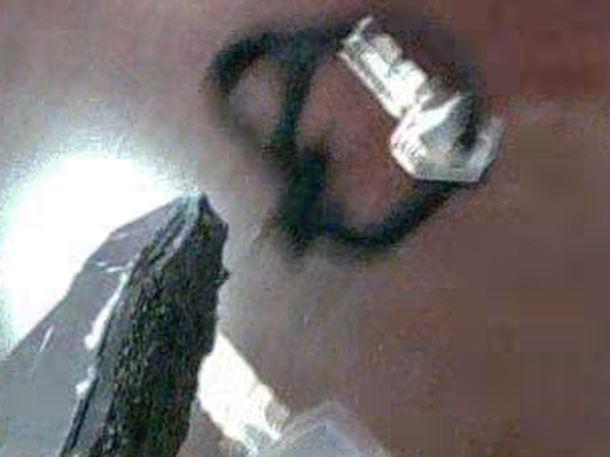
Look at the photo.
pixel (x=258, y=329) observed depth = 16.5 cm
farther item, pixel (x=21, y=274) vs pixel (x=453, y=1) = pixel (x=453, y=1)
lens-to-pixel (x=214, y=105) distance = 18.7 cm
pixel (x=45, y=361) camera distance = 8.0 cm
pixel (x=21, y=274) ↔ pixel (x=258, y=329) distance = 4.9 cm
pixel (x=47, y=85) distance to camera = 19.0 cm
